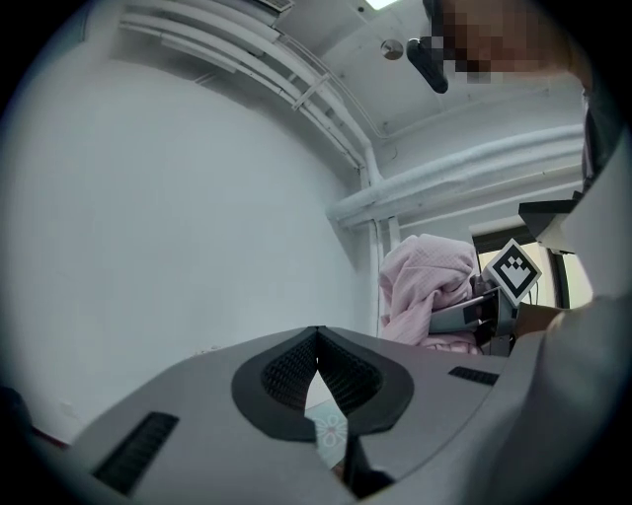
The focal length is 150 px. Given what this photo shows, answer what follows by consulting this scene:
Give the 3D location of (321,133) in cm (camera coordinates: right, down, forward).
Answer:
(6.0, -152.8, 159.9)

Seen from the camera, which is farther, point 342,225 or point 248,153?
point 342,225

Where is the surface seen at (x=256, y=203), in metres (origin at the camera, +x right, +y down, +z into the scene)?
(-0.376, -0.309, 0.865)

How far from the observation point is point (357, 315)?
141.1cm

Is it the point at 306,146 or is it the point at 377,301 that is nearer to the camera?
the point at 377,301

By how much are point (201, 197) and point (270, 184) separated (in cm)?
46.2

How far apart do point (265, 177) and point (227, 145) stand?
1.091 feet

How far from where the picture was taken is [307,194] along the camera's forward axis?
1.218 metres

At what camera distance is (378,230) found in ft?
4.202

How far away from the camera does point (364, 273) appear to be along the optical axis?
1.492 m

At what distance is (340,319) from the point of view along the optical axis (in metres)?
1.241

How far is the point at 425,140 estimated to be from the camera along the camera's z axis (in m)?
1.147

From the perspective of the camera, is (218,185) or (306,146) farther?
(306,146)

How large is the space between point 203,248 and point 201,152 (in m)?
0.577

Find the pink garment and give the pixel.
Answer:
[426,286]

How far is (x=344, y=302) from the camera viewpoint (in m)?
1.313

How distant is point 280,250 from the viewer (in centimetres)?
94.3

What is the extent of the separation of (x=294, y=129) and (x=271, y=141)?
0.450 metres
